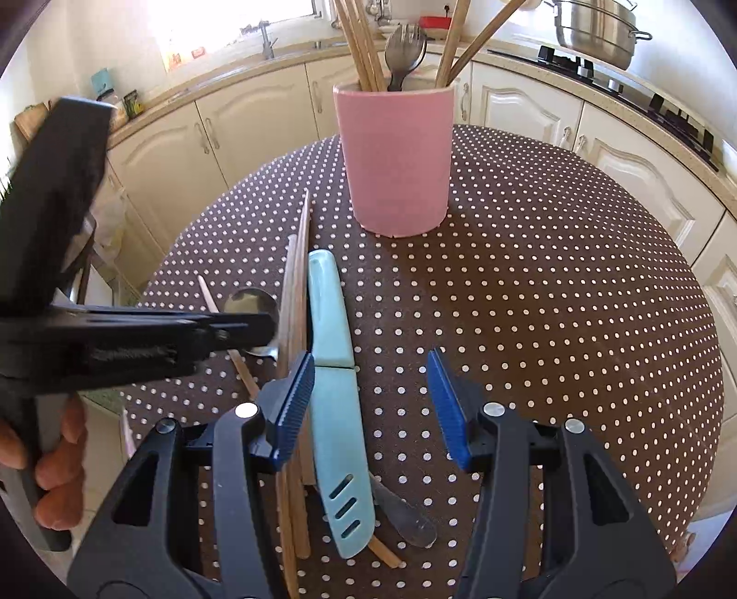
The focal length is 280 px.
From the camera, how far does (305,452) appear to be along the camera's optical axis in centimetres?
11.8

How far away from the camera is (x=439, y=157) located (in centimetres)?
17.3

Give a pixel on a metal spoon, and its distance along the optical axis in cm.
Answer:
(252,305), 18.3 cm

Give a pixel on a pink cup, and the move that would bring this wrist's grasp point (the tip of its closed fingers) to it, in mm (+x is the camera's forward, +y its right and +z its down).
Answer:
(395, 160), offset (36, 15, -114)

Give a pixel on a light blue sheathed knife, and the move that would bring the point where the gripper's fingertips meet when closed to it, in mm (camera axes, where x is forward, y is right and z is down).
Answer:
(334, 368), offset (15, -20, 8)

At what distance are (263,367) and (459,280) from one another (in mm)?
136

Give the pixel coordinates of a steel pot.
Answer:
(595,28)

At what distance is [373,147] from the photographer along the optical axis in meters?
0.163

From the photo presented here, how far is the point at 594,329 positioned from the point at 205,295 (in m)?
0.283

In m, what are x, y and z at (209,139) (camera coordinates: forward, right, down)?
(0.850, -0.613, -0.549)

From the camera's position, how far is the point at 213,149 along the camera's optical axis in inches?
34.89

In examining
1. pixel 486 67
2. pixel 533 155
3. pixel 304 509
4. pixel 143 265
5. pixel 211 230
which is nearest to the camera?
pixel 304 509

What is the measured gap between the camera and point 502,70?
57.4 centimetres

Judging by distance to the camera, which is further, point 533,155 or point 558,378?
point 533,155

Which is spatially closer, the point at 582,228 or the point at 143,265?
the point at 582,228

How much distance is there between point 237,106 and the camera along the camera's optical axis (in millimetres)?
813

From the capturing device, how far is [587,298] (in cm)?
16.2

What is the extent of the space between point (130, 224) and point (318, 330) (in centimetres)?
127.9

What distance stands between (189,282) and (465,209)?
24.3cm

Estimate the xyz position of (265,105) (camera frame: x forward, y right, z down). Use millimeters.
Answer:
(863, -395, -670)

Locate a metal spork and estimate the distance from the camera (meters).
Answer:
[402,46], 0.160 meters

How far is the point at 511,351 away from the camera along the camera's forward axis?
5.80 inches
